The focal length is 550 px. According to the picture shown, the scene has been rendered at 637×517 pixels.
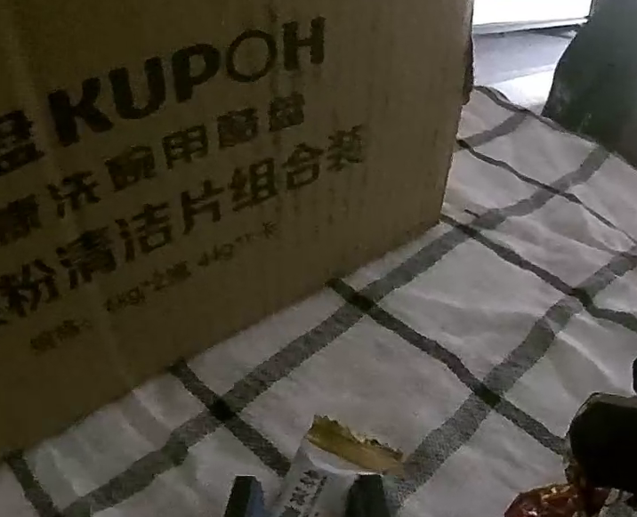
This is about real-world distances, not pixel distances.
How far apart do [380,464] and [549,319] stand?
0.279 feet

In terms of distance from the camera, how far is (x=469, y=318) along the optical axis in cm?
17.6

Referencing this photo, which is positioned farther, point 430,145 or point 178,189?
point 430,145

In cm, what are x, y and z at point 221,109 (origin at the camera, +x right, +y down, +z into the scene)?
(-2.1, -3.4, 11.9)

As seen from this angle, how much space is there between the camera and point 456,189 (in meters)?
0.234

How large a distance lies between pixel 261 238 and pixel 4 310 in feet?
0.234

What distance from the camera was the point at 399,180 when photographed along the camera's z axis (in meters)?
0.177

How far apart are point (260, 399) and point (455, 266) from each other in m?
0.088

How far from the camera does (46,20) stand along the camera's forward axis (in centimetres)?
8.3

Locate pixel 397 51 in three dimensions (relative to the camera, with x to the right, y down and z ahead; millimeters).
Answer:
(21, -58, 142)

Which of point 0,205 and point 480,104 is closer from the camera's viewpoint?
point 0,205

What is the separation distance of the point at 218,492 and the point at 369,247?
0.321 feet

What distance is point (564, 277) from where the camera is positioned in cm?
19.2

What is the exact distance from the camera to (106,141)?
0.105 m

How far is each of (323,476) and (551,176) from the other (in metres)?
0.192

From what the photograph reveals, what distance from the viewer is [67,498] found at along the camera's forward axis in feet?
0.412

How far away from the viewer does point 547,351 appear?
0.165m

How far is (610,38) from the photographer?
1.108 ft

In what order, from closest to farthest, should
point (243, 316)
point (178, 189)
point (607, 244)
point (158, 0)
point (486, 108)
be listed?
point (158, 0) → point (178, 189) → point (243, 316) → point (607, 244) → point (486, 108)

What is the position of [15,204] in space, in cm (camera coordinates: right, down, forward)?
(-6.0, -1.3, 9.8)

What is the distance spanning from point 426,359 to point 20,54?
0.135 meters

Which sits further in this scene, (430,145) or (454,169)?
(454,169)

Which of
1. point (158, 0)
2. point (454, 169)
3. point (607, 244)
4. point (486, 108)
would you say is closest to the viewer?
point (158, 0)
